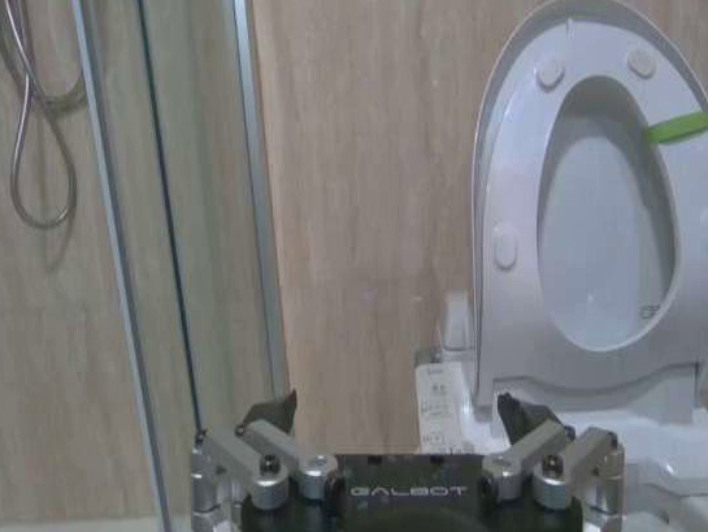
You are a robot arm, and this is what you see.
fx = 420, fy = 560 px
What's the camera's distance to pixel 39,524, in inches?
~44.1 inches
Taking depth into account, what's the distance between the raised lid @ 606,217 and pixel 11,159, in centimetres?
~125.1 centimetres
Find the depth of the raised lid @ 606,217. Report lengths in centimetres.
~64.8 centimetres
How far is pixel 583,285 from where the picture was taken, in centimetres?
~66.2 centimetres
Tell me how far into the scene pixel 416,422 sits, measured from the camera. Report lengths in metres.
~1.016 metres
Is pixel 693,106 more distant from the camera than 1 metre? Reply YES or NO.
NO
